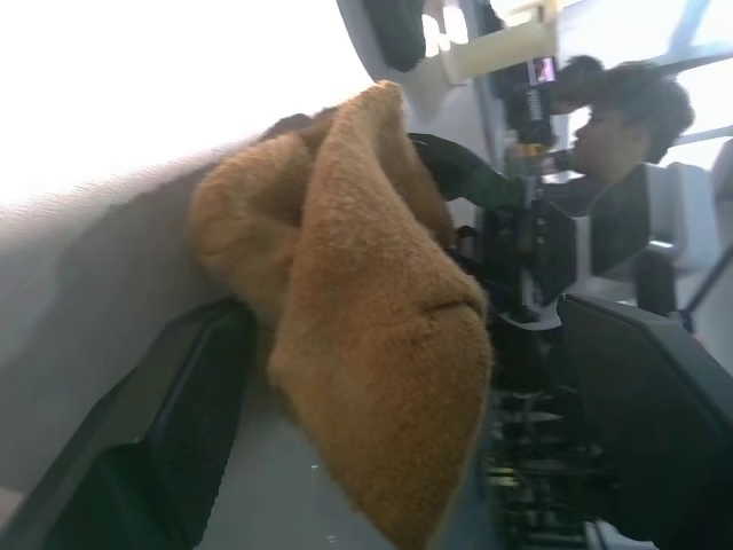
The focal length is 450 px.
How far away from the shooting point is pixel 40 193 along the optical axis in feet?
0.239

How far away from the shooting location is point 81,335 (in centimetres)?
7.5

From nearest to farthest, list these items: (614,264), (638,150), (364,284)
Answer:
(364,284) < (614,264) < (638,150)

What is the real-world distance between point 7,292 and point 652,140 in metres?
1.073

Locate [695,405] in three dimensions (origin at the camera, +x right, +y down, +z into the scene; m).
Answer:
(0.045, 0.017, 0.062)

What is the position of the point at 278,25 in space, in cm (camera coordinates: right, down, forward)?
(-3.0, -8.6, 15.1)

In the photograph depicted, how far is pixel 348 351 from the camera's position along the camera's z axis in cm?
8.3

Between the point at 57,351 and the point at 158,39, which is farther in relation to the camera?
the point at 158,39

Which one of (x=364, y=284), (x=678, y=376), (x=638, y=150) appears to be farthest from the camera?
(x=638, y=150)

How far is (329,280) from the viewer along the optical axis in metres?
0.087

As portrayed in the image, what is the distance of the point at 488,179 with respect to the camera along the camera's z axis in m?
0.215

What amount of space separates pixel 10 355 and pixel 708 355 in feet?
0.346

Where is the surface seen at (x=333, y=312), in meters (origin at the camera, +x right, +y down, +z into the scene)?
(-0.007, 0.006, 0.087)

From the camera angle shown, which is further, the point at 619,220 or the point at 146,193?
the point at 619,220

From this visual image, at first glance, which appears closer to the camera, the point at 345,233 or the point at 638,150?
the point at 345,233

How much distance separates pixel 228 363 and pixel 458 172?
16.3cm

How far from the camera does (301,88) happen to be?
0.160m

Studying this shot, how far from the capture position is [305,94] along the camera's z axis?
0.162 meters

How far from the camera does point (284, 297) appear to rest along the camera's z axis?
91 millimetres

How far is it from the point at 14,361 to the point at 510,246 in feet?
0.651

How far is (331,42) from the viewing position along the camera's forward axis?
0.638ft

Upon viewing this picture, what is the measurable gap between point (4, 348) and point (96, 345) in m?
0.014

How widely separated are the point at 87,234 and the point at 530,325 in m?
0.201
